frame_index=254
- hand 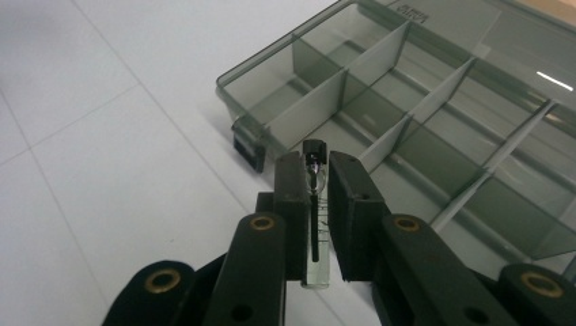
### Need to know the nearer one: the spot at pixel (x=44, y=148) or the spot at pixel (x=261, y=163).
the spot at pixel (x=261, y=163)

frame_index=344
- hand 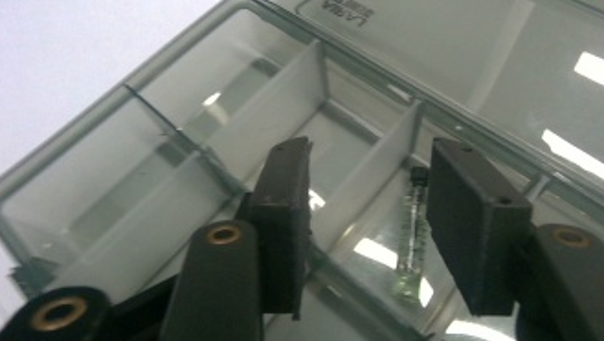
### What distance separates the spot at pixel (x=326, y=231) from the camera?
roughly 0.142 m

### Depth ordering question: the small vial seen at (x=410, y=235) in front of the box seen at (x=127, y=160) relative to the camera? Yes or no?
yes

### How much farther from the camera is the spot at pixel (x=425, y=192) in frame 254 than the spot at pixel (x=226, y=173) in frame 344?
0.033 m

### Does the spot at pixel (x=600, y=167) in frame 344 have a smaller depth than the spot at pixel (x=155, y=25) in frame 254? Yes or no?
yes

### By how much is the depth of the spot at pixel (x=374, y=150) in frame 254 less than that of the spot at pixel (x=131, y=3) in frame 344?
0.090 m

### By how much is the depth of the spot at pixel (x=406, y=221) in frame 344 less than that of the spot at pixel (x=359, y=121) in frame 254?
0.044 m

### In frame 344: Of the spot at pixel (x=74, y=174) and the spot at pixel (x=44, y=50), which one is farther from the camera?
the spot at pixel (x=44, y=50)

